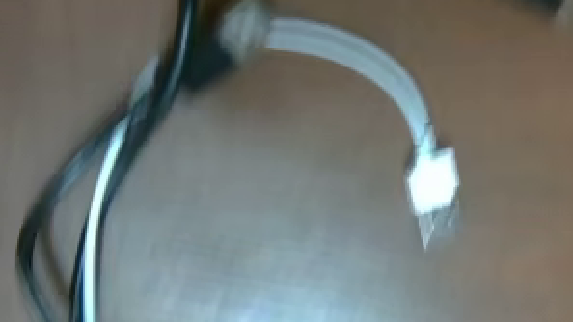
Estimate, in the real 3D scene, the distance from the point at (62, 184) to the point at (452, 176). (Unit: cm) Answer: 12.1cm
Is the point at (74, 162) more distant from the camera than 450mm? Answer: no
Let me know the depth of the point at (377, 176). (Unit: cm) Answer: 20.2cm
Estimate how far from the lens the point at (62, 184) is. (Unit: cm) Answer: 20.3cm
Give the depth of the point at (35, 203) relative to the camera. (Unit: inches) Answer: 8.1in
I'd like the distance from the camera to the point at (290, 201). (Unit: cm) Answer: 20.4cm
